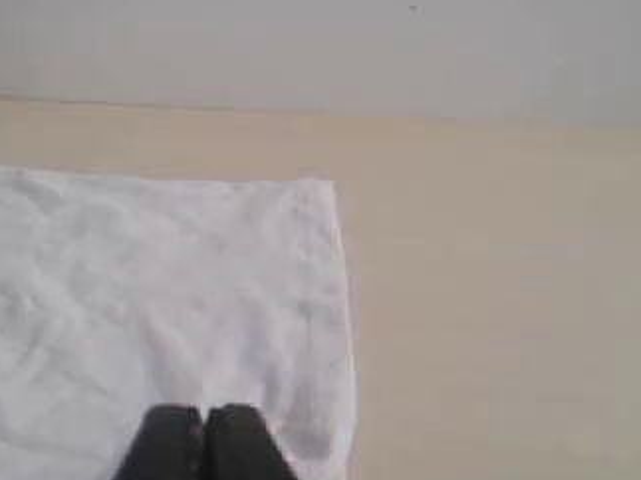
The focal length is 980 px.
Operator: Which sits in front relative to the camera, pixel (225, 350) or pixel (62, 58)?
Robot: pixel (225, 350)
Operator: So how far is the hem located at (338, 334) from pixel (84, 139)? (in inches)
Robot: 9.9
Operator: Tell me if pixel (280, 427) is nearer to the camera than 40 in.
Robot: yes
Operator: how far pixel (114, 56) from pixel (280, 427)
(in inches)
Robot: 13.6
